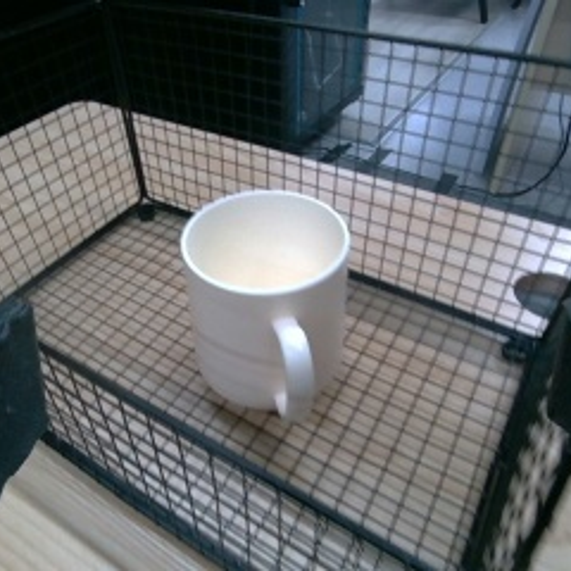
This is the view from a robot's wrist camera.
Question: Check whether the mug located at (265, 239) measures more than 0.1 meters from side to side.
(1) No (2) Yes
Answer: (1)

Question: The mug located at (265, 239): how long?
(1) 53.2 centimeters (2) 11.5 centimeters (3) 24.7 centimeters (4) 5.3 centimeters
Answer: (2)

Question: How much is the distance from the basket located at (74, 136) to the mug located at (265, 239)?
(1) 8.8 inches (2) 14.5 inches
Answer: (2)

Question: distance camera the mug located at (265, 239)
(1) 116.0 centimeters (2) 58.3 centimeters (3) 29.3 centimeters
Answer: (3)

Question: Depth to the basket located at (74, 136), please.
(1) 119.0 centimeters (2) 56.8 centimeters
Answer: (2)

